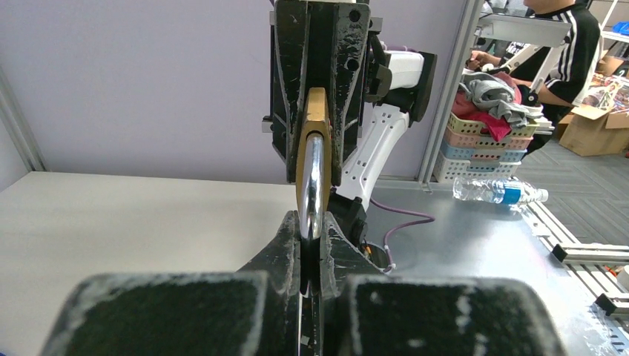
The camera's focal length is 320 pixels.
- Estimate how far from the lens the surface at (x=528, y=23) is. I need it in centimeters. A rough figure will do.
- approx. 85cm
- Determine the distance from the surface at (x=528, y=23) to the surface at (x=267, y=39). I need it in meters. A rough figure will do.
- approx. 0.70m
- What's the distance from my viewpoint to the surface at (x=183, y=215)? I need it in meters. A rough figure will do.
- approx. 0.70m
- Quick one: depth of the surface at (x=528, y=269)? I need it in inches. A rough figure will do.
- approx. 25in
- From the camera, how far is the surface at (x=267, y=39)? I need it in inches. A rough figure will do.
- approx. 27in
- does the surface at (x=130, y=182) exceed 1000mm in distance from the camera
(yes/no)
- no
